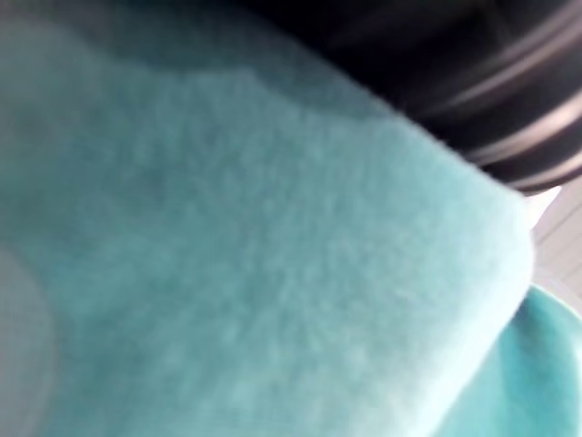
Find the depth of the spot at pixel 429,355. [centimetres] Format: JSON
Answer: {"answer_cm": 5.3}
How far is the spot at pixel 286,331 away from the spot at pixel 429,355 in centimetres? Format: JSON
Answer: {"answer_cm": 2.9}
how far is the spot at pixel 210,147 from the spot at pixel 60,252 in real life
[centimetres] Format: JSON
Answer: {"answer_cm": 2.6}
